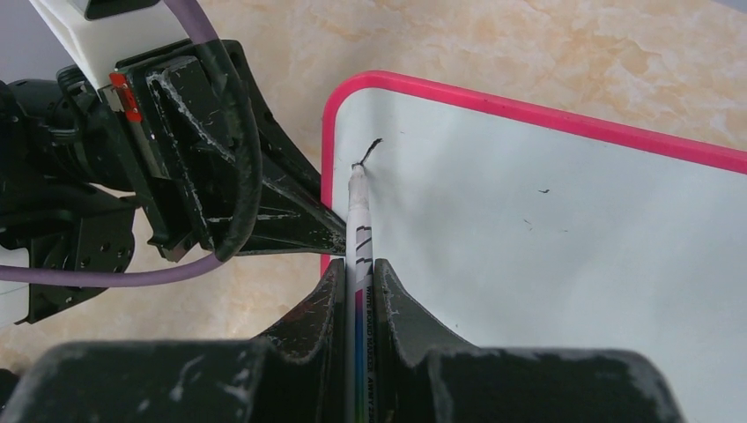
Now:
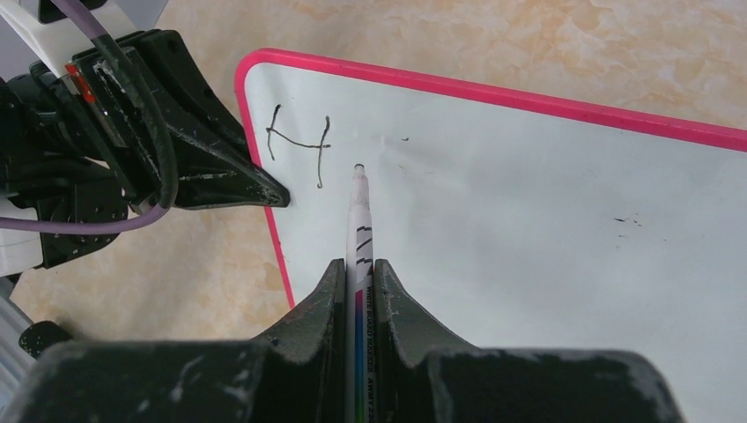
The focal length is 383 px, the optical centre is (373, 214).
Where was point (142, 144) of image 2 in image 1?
[188, 176]
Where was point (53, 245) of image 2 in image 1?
[43, 293]
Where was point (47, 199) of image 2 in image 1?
[43, 237]
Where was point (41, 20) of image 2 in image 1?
[87, 16]
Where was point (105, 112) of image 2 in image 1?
[152, 135]
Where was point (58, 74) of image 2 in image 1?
[97, 84]
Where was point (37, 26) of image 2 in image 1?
[80, 23]
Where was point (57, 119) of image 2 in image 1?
[76, 138]
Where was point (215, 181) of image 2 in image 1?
[270, 222]
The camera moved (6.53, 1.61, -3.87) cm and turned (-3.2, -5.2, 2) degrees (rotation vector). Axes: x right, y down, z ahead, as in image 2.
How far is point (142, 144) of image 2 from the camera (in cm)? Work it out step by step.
Match in image 1: (188, 176)
Lens distortion: small
Corrected for the turn = (188, 176) rotated by (3.2, 5.2, -2) degrees = (227, 162)
Parallax in x = 227 - 142 = 85 px
Pixels from centre = 227 - 373 = -146 px
Depth = (focal length * move right - pixels from centre * move ahead) / parallax = (383 * 6.53 - (-146) * (-3.87)) / 85 = (2500.99 - 565.02) / 85 = 1935.97 / 85 = 22.8 cm
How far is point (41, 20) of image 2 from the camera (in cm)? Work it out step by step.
Match in image 1: (87, 16)
Lens distortion: small
Corrected for the turn = (87, 16) rotated by (3.2, 5.2, -2) degrees = (124, 11)
Parallax in x = 124 - 41 = 83 px
Pixels from centre = 124 - 373 = -249 px
Depth = (focal length * move right - pixels from centre * move ahead) / parallax = (383 * 6.53 - (-249) * (-3.87)) / 83 = (2500.99 - 963.63) / 83 = 1537.36 / 83 = 18.5 cm
